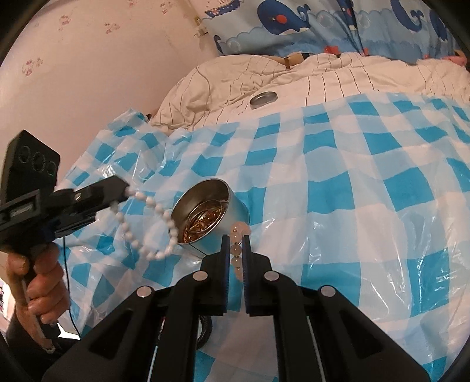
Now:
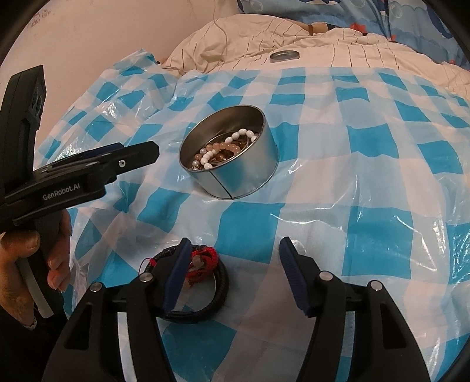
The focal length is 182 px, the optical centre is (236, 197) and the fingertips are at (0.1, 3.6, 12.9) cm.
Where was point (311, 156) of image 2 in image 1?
[276, 217]
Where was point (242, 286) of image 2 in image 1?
[220, 326]
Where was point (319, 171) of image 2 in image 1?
[280, 233]
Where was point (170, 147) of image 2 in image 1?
[163, 216]
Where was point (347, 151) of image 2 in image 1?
[305, 211]
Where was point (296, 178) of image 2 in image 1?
[261, 242]
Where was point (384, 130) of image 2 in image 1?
[344, 179]
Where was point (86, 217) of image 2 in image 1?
[99, 271]
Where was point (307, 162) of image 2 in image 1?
[272, 223]
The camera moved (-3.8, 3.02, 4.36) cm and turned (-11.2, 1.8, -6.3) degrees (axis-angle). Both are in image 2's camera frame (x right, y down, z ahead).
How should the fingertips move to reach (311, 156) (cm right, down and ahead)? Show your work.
In image 1: (276, 217)
Lens distortion: too large to triangulate
Estimated depth: about 16.6 cm
Right of the camera: about 7.5 cm
Down from the camera: about -4.0 cm
Offset = (right, down, depth) - fingertips = (7.5, -4.0, 16.6) - (0.1, 3.6, 12.9) = (7.4, -7.6, 3.7) cm
Would closing now pinch that exact spot? no
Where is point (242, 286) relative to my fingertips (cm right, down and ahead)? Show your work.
In image 1: (220, 326)
Lens distortion: too large to triangulate
Estimated depth: about 12.4 cm
Right of the camera: about 0.5 cm
Down from the camera: about 6.6 cm
Offset = (right, down, depth) - fingertips = (0.5, 6.6, 12.4) - (0.1, 3.6, 12.9) = (0.4, 3.0, -0.5) cm
Would closing now pinch that exact spot? no
